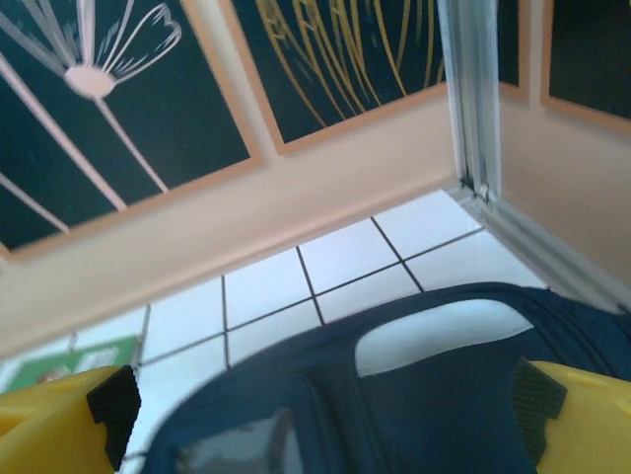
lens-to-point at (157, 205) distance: 464 millimetres
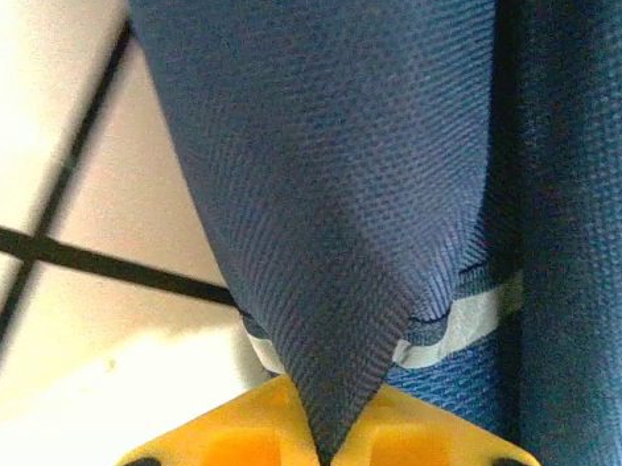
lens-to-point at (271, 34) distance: 66 millimetres
